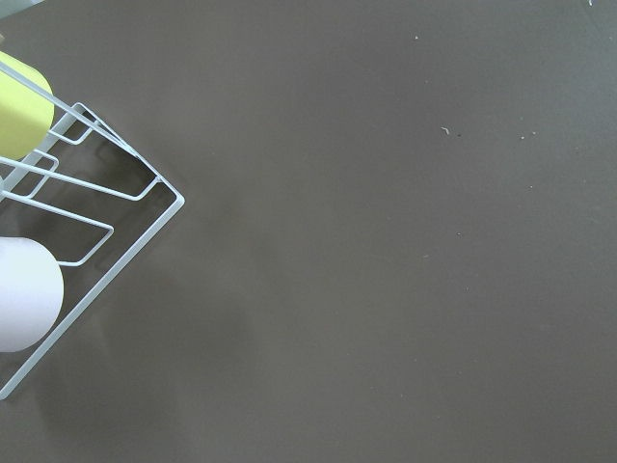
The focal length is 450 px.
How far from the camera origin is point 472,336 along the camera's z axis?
1.156ft

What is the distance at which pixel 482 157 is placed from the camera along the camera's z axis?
371 mm

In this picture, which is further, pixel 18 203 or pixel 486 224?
pixel 18 203

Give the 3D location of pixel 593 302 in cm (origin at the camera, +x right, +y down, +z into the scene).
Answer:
(22.0, 5.3, 34.6)

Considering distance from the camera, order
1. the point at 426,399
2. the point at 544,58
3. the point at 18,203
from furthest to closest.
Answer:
the point at 18,203
the point at 544,58
the point at 426,399

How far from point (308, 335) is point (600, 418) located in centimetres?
22.8

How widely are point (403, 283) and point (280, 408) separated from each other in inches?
5.58

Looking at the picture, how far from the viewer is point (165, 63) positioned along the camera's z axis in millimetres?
413

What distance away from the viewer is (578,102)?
36.8cm

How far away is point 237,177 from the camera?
1.283 feet

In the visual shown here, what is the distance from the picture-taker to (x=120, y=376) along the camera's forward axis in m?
0.379

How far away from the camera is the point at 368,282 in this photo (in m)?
0.367

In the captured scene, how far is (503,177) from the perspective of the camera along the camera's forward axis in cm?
36.6

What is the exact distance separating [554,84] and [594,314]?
190 mm

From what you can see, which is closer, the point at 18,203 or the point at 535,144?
the point at 535,144

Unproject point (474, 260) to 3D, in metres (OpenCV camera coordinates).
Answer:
(0.133, 0.021, 0.360)

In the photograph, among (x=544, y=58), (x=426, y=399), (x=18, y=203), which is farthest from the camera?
(x=18, y=203)

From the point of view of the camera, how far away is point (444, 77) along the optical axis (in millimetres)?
383

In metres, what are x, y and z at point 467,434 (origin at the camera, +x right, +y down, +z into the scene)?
(0.121, 0.153, 0.343)

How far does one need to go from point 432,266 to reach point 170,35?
1.037ft

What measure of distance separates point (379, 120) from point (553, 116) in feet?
0.467

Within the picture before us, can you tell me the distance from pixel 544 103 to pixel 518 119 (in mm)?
25

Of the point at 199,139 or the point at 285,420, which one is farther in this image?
the point at 199,139
